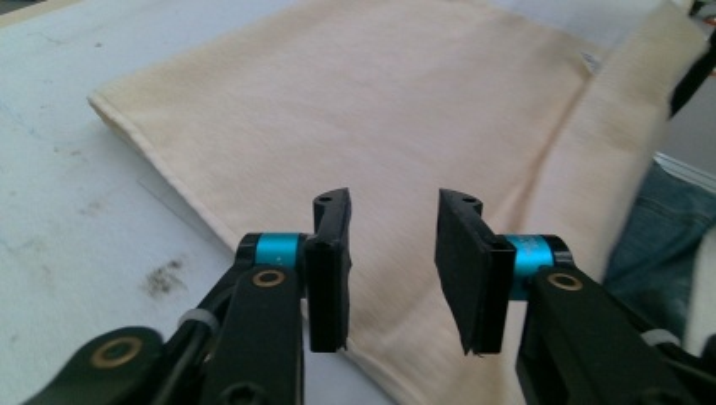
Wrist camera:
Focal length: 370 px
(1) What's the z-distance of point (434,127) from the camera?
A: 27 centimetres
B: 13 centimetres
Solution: A: 27 centimetres
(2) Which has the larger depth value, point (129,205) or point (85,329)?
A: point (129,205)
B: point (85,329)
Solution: A: point (129,205)
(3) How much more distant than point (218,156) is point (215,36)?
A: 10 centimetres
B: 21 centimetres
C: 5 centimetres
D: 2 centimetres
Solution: A: 10 centimetres
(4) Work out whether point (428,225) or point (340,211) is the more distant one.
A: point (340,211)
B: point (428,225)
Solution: B: point (428,225)
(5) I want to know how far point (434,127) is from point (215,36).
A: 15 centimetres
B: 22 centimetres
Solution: B: 22 centimetres
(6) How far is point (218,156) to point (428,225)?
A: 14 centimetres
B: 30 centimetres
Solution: A: 14 centimetres
